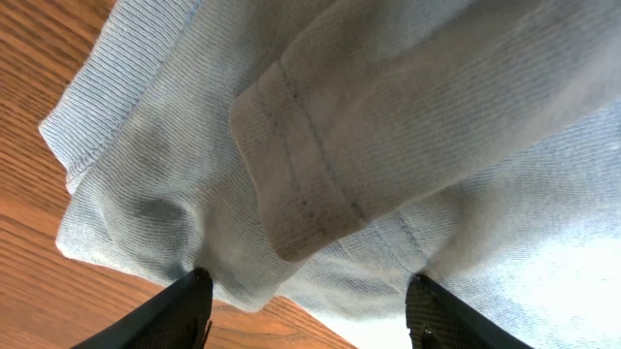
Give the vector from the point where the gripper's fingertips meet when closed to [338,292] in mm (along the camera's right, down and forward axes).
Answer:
(11, 9, 20)

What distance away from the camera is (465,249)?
3.72 inches

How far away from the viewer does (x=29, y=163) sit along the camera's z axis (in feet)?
0.355

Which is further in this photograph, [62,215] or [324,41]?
[62,215]

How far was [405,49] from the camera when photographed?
2.77 inches

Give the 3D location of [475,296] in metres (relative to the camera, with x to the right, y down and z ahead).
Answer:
(0.056, 0.041, 0.107)

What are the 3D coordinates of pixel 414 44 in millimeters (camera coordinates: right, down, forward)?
(23, -29, 69)

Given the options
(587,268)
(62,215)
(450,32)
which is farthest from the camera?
(62,215)

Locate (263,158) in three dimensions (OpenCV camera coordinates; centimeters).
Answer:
(-1.3, -0.5, 8.7)

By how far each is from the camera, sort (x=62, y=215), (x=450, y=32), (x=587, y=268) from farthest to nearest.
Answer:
(x=62, y=215) > (x=587, y=268) > (x=450, y=32)

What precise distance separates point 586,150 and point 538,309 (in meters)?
0.061

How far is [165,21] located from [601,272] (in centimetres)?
14.0

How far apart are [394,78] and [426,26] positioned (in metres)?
0.012

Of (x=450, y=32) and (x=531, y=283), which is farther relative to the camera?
(x=531, y=283)

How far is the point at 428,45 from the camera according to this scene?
6.8 cm

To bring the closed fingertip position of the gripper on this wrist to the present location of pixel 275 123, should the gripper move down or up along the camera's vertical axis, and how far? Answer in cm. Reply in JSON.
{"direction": "up", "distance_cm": 4.7}

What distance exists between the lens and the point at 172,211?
102 millimetres

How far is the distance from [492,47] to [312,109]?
41 mm

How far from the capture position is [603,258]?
0.298ft

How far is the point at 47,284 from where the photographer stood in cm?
15.0

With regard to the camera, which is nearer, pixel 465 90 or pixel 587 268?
pixel 465 90

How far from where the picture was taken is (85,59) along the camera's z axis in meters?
0.084

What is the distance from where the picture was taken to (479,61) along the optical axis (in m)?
0.065

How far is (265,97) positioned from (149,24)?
3.3cm

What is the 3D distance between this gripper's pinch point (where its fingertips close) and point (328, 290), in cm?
2.3

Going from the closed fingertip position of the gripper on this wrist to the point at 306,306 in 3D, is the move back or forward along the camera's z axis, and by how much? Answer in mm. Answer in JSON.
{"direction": "forward", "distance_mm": 29}

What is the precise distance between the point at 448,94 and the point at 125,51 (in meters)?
0.080
